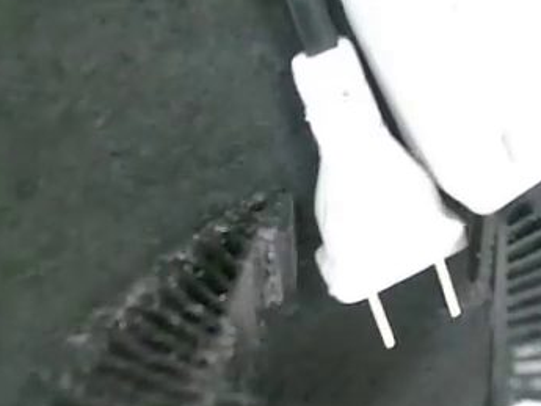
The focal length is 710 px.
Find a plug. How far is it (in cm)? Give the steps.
Location: (386, 226)
Edge pixels: (298, 57), (406, 278)
Apparent size = sqrt((406 - 298)**2 + (278 - 57)**2) = 246 px
Physical size ~ 3.9 cm
Distance from the camera = focal length * physical size / apparent size = 710 * 3.9 / 246 = 11.3 cm
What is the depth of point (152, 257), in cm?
11.2
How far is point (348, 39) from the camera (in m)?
0.11
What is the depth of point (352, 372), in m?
0.14
